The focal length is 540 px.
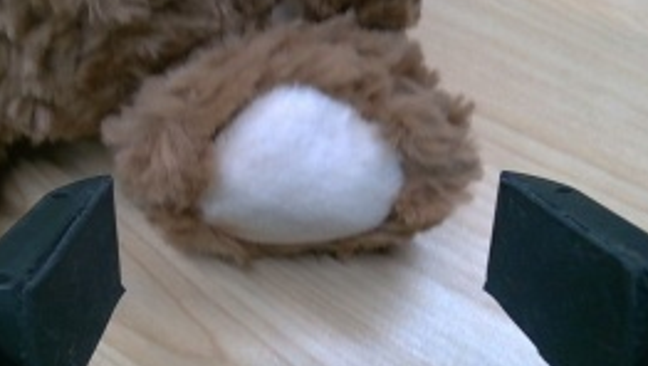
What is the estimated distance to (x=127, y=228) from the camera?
161 mm

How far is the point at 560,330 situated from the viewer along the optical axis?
0.272 ft

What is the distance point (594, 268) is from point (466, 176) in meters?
0.06

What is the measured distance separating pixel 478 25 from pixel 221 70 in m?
0.16

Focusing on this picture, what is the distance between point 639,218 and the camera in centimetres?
19.2

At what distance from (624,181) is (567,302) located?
141mm

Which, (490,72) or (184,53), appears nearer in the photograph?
(184,53)

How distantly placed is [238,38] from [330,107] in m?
0.03

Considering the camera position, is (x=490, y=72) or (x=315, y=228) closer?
(x=315, y=228)

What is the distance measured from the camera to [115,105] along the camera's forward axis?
13.5 cm

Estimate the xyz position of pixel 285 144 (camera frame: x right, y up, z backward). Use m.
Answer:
(-0.009, 0.009, -0.121)

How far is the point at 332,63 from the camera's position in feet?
0.41

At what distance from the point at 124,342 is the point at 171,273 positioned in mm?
23

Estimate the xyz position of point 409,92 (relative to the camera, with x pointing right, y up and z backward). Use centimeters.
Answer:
(2.0, 2.2, -13.1)

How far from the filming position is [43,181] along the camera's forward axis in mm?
165

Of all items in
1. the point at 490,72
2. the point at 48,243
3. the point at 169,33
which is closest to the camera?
the point at 48,243

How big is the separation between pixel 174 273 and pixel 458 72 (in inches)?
5.67

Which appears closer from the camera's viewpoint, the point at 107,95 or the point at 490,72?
the point at 107,95

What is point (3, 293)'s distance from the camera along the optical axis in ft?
0.19

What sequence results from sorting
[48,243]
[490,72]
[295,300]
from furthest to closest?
[490,72]
[295,300]
[48,243]

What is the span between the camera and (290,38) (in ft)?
0.43

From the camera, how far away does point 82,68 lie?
0.12 metres

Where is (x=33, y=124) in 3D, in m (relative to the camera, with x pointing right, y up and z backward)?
(-0.073, 0.015, -0.127)
